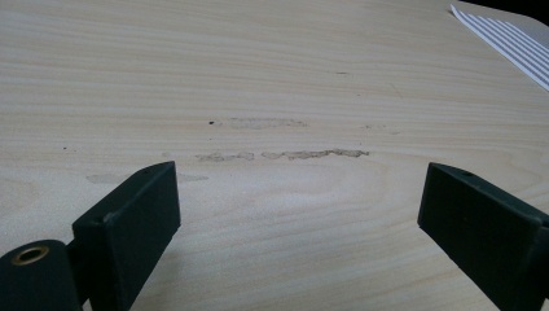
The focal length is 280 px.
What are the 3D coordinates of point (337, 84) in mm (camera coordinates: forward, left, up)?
(213, -47, 54)

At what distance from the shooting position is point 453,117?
0.228 m

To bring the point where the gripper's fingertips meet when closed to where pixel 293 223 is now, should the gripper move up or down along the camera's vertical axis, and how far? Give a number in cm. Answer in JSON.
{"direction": "down", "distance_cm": 2.4}

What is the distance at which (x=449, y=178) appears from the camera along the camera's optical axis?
8.3cm

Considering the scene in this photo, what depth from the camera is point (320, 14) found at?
289mm

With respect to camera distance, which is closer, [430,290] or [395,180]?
[430,290]

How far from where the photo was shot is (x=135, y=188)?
0.071 meters

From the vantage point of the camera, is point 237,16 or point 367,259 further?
point 237,16

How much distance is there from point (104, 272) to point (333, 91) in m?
0.182

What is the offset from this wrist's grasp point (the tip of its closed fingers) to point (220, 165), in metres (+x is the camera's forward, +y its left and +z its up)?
(0.026, 0.036, 0.003)

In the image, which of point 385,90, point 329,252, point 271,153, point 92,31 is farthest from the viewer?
point 385,90

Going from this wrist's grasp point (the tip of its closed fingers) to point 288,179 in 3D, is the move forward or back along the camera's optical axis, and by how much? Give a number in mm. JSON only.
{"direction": "forward", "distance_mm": 31}

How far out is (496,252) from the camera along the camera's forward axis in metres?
0.067

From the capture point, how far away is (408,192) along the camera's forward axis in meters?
0.160

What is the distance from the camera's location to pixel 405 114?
211mm

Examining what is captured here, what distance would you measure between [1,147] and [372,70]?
9.62 inches

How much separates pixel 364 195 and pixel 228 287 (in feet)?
0.278

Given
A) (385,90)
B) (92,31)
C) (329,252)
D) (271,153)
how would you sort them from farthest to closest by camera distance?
(385,90)
(92,31)
(271,153)
(329,252)

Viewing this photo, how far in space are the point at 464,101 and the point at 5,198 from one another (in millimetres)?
313

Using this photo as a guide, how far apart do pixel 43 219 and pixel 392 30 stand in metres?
0.345

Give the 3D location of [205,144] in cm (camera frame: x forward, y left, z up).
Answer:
(14.5, 3.6, 0.6)

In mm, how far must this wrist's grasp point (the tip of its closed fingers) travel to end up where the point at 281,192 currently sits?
28

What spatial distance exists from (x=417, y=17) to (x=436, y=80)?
159 millimetres

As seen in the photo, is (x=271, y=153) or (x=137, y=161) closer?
(x=137, y=161)

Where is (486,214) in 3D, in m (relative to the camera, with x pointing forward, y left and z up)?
(0.070, -0.053, -0.015)

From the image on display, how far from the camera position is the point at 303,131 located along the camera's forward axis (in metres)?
0.171

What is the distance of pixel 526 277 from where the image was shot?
6.1 cm
